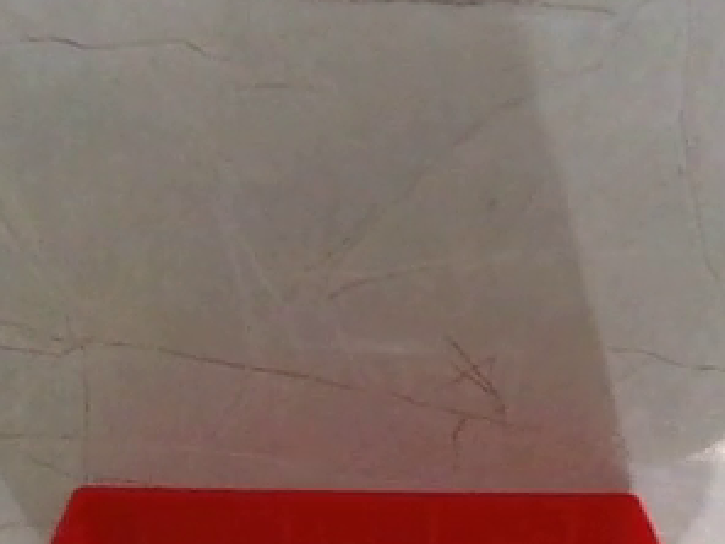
1. How far into the scene is the point at <476, 28>, counting from the camera?
Approx. 90 mm.
2. Find the depth of the point at <336, 373>.
Approx. 102 mm.
3. I'd like to know the distance between the point at <476, 28> and the point at <410, 334>.
Approx. 32 mm.
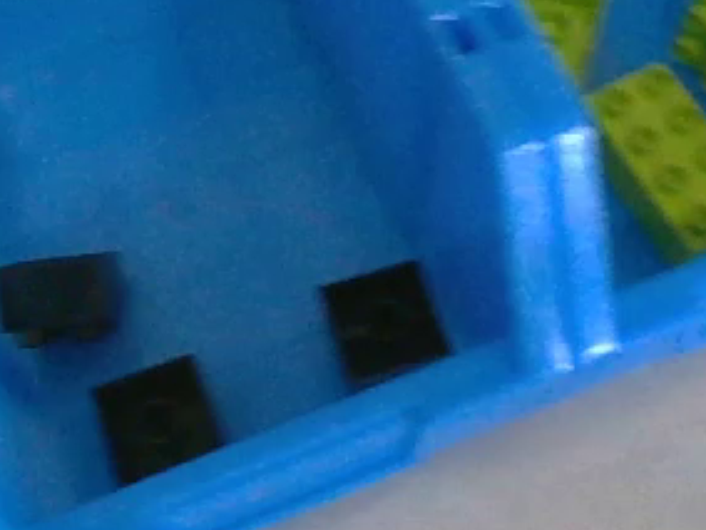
4. How far into the scene is the point at <108, 277>, counting from the camera?
Approx. 297 mm.
5. Find the depth of the point at <359, 272>.
Approx. 314 mm.
6. I'd like to know the distance between the point at <500, 344> and the point at <123, 83>.
Approx. 177 mm.
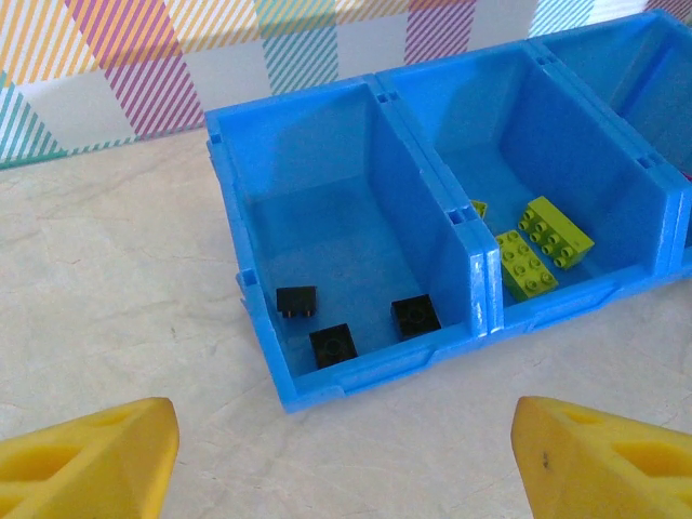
7. How far into the scene is the point at <646, 351>, counting from the camera?
Approx. 346 mm.
8. Find the depth of the point at <620, 341>.
Approx. 352 mm.
9. I'd like to know the distance between the point at <404, 81> and the point at <195, 160>.
Approx. 248 mm.
